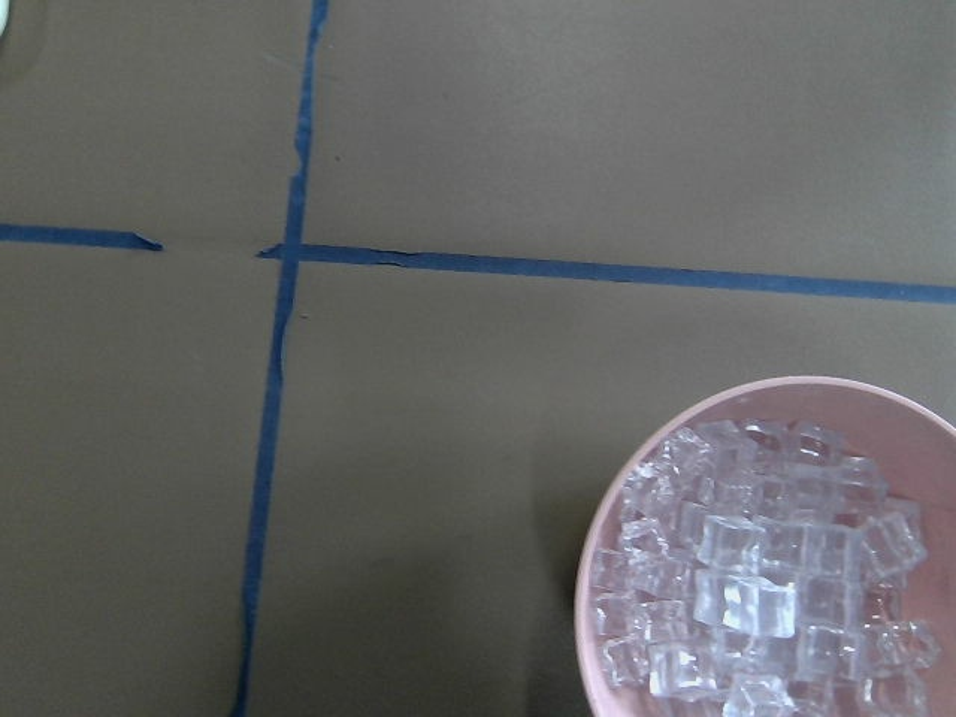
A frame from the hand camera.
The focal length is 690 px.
So how far away from us is the ice near [732, 538] in this picture?

33.0 cm.

will need to grip the ice near [732, 538], how wide is it

2.6 cm.

